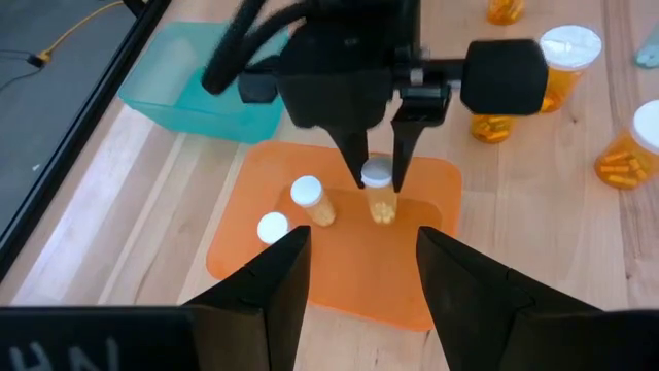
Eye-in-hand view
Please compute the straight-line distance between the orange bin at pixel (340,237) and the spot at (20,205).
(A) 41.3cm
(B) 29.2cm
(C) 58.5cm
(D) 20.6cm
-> A
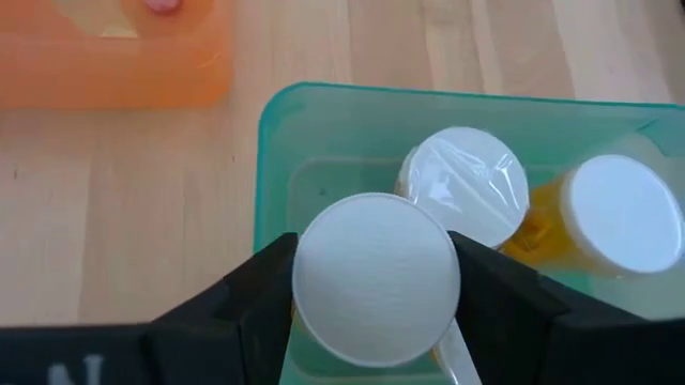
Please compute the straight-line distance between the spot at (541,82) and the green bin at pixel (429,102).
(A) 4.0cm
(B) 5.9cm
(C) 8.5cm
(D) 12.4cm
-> D
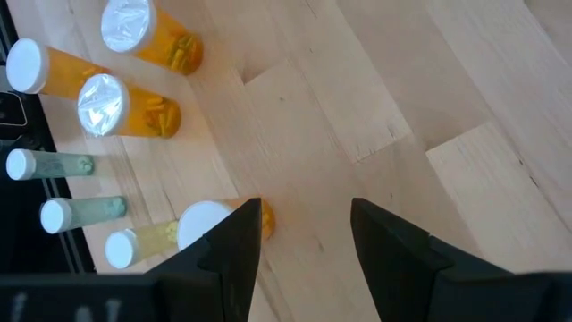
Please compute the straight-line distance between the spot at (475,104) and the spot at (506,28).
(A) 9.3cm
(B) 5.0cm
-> B
